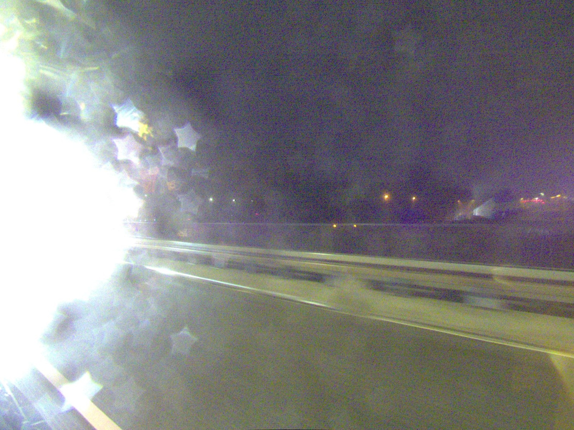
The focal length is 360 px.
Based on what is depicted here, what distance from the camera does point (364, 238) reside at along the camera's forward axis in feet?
31.5

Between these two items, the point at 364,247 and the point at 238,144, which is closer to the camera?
the point at 238,144

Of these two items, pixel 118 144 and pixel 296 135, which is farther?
pixel 118 144

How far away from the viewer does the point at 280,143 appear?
7.74 feet

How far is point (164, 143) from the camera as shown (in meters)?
2.77

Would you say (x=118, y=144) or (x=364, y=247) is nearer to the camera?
(x=118, y=144)

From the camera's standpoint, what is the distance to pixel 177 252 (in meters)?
10.8

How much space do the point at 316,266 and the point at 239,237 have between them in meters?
7.25

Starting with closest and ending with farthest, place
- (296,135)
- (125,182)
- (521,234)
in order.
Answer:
(296,135), (521,234), (125,182)

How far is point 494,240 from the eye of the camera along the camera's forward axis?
7.46 metres

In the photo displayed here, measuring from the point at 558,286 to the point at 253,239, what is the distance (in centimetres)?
963

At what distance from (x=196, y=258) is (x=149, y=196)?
209 feet

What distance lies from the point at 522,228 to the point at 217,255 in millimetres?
6881

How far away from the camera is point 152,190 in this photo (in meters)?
78.4

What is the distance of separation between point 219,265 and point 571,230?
7.80m

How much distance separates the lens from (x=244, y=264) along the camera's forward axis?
33.7 feet

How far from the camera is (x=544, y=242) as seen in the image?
22.4ft

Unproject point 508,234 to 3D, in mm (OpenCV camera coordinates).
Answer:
(4487, 385, 7198)

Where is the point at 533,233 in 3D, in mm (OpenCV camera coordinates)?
(4783, 357, 6877)

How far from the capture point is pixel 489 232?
24.6 ft

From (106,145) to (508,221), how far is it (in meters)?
7.36

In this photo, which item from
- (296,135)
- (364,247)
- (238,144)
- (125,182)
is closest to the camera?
(296,135)

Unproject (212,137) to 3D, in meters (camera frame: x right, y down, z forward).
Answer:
(-0.54, -0.54, 2.58)
